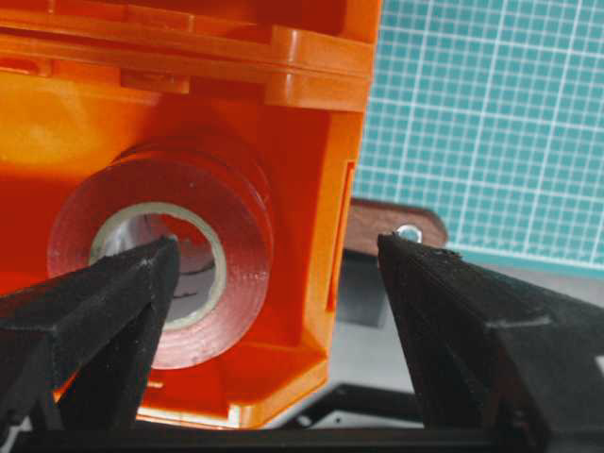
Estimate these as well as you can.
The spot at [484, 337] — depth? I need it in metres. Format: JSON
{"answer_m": 0.094}

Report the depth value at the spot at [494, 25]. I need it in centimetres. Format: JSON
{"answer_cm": 41.6}

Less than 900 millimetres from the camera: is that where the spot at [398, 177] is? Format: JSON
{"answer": true}

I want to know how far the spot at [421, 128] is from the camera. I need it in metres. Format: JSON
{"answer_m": 0.439}

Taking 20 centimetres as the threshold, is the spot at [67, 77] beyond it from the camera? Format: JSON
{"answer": false}

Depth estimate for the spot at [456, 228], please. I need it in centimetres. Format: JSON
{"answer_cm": 45.4}

